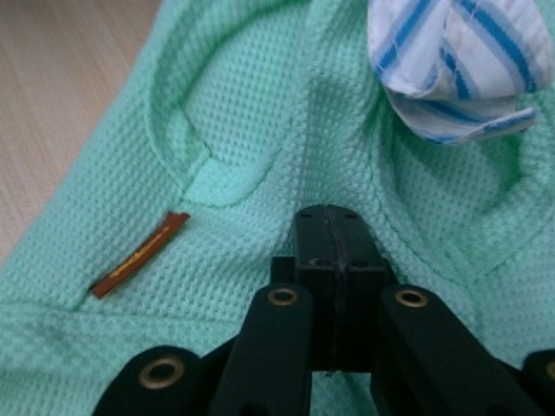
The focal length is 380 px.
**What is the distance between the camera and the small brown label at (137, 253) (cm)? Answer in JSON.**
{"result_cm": 10.0}

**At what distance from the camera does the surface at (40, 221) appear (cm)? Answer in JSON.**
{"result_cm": 12.3}

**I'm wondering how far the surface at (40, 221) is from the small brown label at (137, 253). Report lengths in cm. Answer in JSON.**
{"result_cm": 4.7}

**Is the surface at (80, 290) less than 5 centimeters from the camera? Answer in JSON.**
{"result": false}

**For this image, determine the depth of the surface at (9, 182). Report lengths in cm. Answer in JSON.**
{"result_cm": 13.6}

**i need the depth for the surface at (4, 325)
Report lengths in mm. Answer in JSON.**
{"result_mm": 94}

